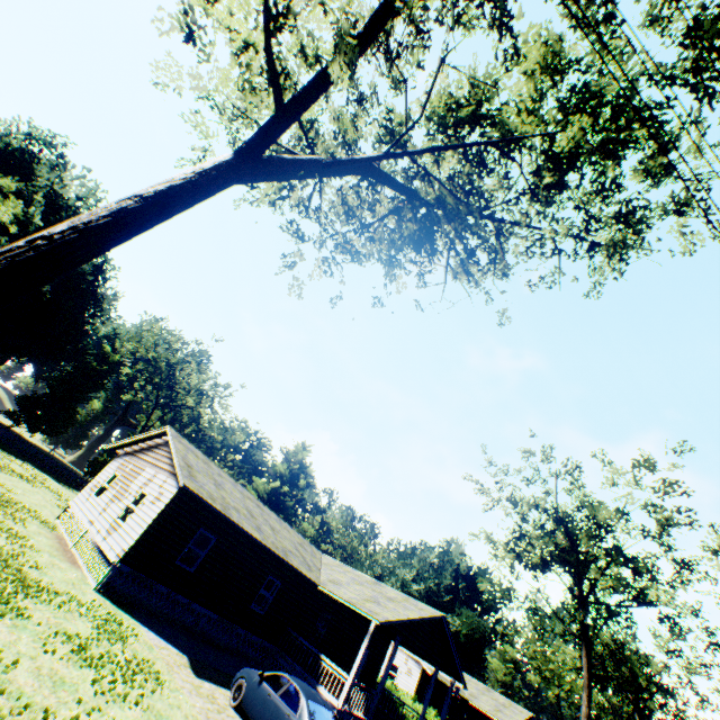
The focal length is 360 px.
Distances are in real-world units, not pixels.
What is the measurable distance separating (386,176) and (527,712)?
5423 centimetres

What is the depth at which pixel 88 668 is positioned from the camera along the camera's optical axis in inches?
325

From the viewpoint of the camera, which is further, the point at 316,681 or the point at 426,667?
the point at 426,667

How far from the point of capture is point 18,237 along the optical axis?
46.2 m

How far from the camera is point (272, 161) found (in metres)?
7.06

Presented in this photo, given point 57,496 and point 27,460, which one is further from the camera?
point 27,460

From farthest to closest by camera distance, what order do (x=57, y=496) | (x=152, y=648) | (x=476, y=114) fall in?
(x=57, y=496) → (x=152, y=648) → (x=476, y=114)

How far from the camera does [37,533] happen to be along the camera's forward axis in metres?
15.6

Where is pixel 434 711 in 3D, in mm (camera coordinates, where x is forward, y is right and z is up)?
(25547, 5309, -24948)

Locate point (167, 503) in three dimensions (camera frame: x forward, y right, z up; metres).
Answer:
(15.41, -8.26, -6.14)

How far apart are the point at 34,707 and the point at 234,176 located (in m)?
9.73

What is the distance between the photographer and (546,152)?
31.3 ft

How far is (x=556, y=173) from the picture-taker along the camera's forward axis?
9.27m

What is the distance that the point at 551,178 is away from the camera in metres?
9.36

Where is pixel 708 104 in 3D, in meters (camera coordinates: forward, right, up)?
(6.45, 6.24, 4.59)

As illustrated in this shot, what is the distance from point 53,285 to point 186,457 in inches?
1925

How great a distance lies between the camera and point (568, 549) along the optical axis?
2636cm

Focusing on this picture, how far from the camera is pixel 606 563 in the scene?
84.0ft

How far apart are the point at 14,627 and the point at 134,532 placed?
24.3ft

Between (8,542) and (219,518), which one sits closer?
(8,542)

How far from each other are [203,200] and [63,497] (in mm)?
35384

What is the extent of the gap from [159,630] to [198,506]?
4.52 m

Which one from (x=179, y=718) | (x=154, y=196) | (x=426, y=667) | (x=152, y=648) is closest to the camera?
(x=154, y=196)
